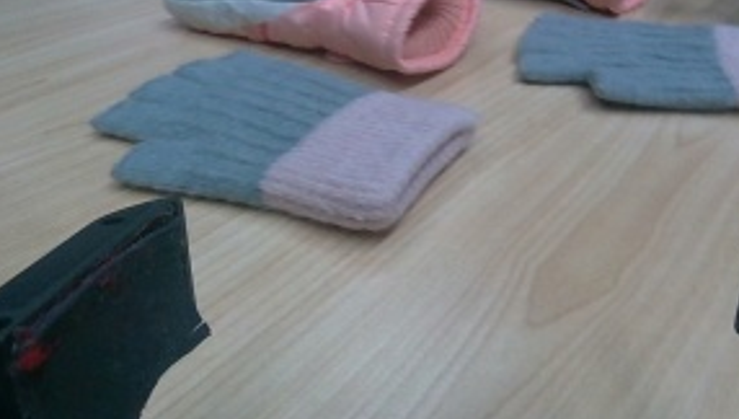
The camera sees the surface at 34,58 at a depth of 332 mm.
The surface at 55,195 lies at roughly 225 mm from the camera.
The surface at 448,309 lies at roughly 168 mm from the camera.
The difference in camera distance, the surface at 213,29 minus the surface at 425,391, is 196 mm.
The surface at 166,311 lies at roughly 87 mm from the camera.
The distance separating the surface at 166,311 and the surface at 711,303 is roughly 156 mm.
